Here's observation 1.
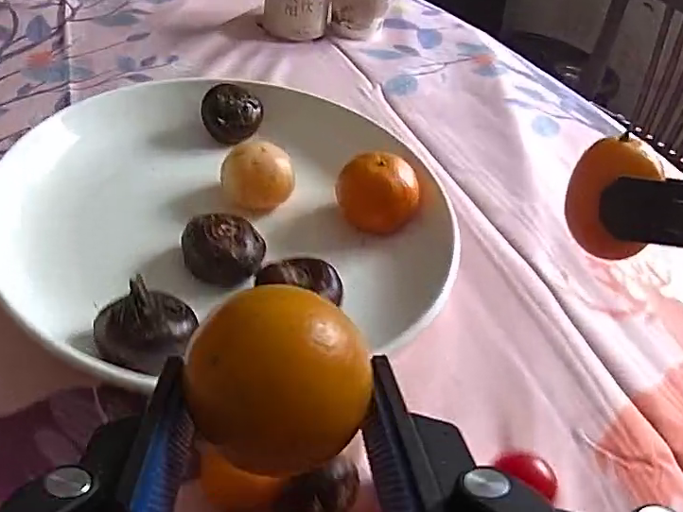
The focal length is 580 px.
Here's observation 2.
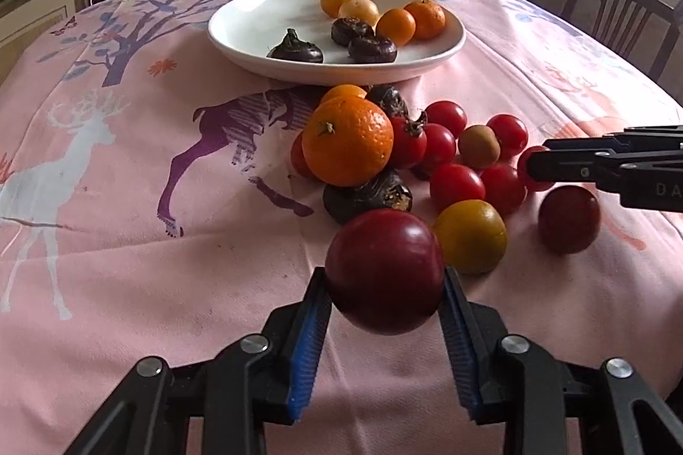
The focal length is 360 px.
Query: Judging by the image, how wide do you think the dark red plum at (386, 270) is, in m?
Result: About 0.035 m
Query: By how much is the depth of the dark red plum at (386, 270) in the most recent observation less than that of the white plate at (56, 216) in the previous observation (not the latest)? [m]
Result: 0.217 m
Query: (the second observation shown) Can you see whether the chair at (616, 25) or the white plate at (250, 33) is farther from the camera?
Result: The chair
